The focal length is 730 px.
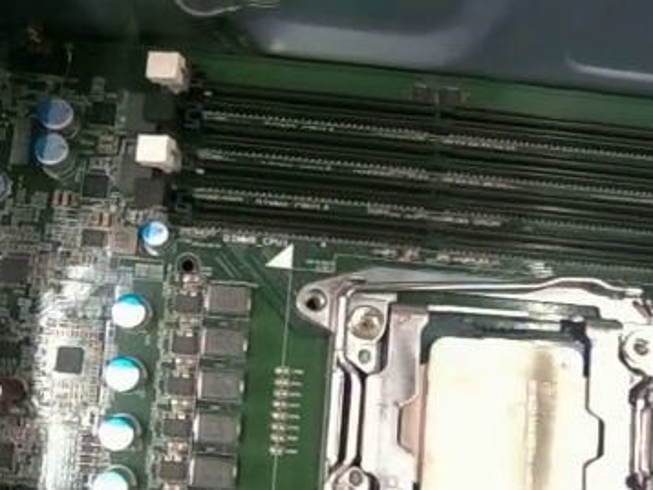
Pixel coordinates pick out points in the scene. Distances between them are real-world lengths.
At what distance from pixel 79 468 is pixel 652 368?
0.146 metres

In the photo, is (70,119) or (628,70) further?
(628,70)

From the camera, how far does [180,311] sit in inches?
7.04

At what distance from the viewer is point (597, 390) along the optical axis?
0.181 m

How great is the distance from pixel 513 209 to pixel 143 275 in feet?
0.317

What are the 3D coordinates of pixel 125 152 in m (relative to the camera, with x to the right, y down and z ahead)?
(-0.052, -0.024, 0.186)

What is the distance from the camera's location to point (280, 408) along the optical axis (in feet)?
0.581

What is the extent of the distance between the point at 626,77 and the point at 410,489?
12.1 centimetres

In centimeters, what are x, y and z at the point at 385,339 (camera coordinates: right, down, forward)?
(1.4, 2.3, 17.9)

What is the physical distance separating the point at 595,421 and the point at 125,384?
0.116 metres

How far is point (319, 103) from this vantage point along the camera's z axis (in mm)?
191

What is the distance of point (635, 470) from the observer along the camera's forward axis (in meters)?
0.180

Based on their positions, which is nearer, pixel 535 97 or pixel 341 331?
pixel 341 331

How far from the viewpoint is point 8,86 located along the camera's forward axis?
0.610 feet

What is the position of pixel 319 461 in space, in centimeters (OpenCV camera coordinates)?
(-0.2, 5.4, 17.6)

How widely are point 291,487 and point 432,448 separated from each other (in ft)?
0.117

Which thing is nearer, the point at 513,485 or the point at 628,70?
the point at 513,485

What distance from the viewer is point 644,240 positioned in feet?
0.643

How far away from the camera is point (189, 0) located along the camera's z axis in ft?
0.573

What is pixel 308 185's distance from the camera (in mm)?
188
